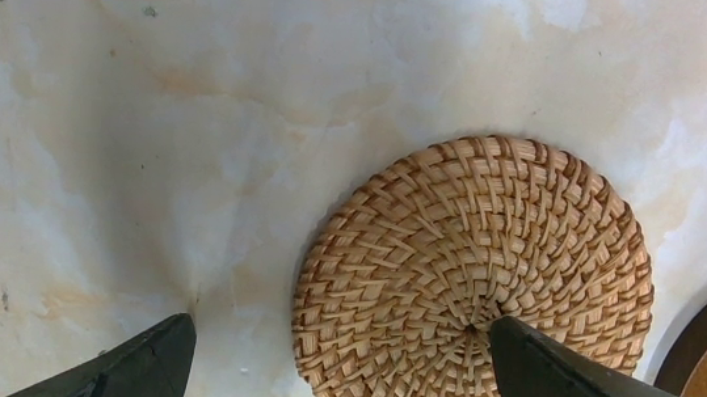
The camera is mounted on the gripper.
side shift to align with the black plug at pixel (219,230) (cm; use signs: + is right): Not found.
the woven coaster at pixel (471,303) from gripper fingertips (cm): 3.8
